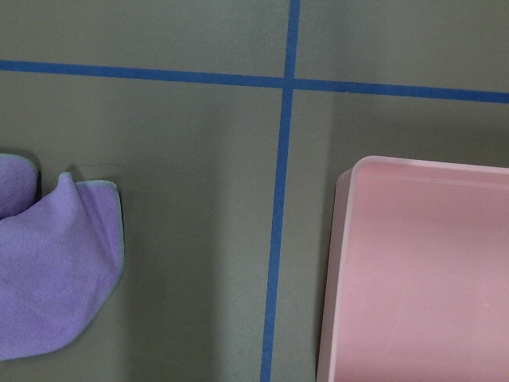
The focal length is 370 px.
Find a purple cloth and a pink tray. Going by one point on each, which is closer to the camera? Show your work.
Purple cloth: pixel (62, 246), depth ≈ 31.5 cm
Pink tray: pixel (416, 310), depth ≈ 35.3 cm
Depths: 31.5 < 35.3
Answer: purple cloth
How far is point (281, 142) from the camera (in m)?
0.354
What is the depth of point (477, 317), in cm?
35.1
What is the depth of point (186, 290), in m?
0.364
